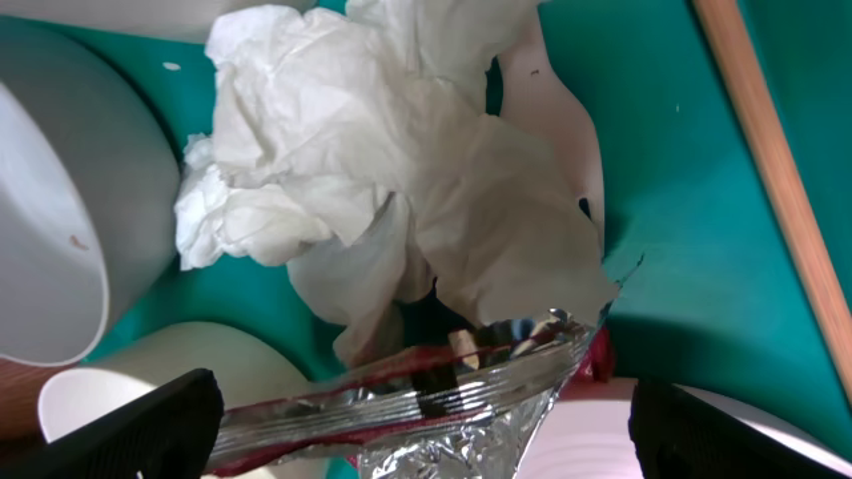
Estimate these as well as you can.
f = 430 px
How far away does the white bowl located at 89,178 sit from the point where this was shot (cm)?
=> 11.3cm
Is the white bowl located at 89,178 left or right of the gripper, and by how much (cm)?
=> left: 8.8cm
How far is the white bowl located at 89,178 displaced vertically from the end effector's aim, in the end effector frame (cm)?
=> up: 3.7cm
